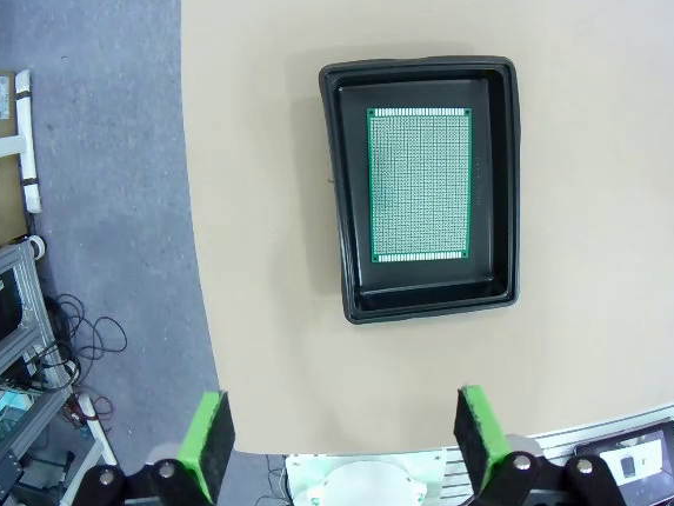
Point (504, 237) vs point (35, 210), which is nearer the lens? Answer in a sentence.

Point (504, 237) is nearer.

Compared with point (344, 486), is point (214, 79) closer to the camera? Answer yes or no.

yes

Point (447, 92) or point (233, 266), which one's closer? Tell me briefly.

Going with point (447, 92).

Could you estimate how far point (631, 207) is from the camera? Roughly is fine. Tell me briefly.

About 0.32 m from the camera.

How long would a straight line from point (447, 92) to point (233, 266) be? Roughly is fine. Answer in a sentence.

I'd say 0.22 m.

